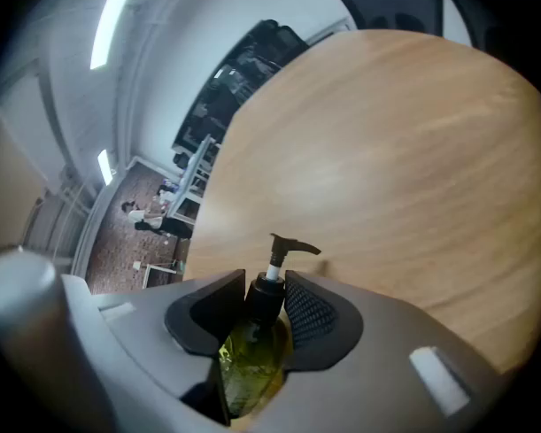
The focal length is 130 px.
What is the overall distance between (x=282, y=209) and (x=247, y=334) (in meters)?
0.135

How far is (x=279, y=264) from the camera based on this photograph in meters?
0.107

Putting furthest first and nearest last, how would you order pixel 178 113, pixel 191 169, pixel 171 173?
pixel 171 173 > pixel 178 113 > pixel 191 169

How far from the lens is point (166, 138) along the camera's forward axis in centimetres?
207.4

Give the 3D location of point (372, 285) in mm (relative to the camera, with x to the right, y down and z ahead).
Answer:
(74, 51, 79)

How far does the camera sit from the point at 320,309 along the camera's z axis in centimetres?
6.3

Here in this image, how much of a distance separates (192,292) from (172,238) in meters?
3.812

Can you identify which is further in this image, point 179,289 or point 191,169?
point 191,169

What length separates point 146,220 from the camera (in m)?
1.604

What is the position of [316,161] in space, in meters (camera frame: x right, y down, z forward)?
(0.056, -0.067, 0.151)

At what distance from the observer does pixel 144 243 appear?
7.817 feet

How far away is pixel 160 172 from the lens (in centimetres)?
278.9

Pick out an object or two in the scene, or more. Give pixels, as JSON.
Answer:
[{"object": "bottle", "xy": [248, 358]}]

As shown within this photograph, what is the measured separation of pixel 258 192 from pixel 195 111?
8.676ft

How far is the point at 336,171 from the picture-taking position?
129 mm

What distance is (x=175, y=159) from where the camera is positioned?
241.5cm

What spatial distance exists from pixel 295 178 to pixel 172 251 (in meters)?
3.812

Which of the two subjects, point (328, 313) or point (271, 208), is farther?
point (271, 208)
